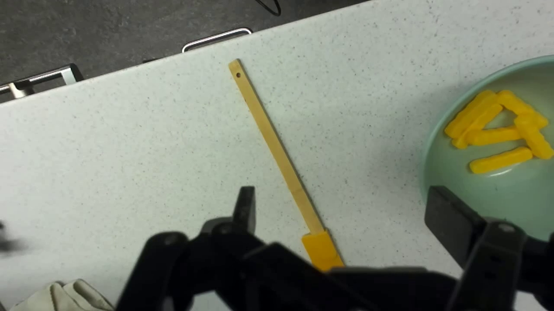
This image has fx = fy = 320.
The distance from the camera to the worktop at (143, 172) is 39.7 cm.
From the lens, the spatula at (284, 164) is about 36.2 cm away.
The distance between the lens and the bowl at (515, 195) is 31.7 cm.
